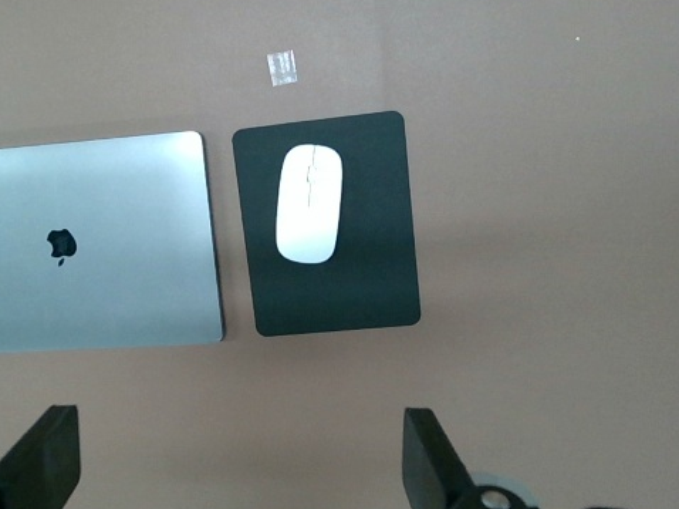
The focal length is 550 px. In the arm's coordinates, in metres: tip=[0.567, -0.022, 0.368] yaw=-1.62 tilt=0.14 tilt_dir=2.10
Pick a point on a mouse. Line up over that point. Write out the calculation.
Mouse: at (311, 204)
Going straight down, the gripper lands at: (310, 217)
Gap right in the image ~ 0.001 m
Gap up in the image ~ 0.012 m
Image right, in the arm's axes = (cos(yaw), sin(yaw)) = (cos(-1.62), sin(-1.62)) = (-0.049, -0.999)
Image up, in the arm's axes = (-sin(yaw), cos(yaw)) = (0.999, -0.049)
Move = gap right * image right + gap up * image up = 0.001 * (-0.049, -0.999) + 0.012 * (0.999, -0.049) = (0.012, -0.002) m
Goal = tip + move = (0.567, -0.022) + (0.012, -0.002) = (0.579, -0.024) m
Length of the move = sqrt(0.012**2 + (-0.002)**2) = 0.012 m
Lined up before moving (within 0.02 m)? 0.012 < 0.02, so yes
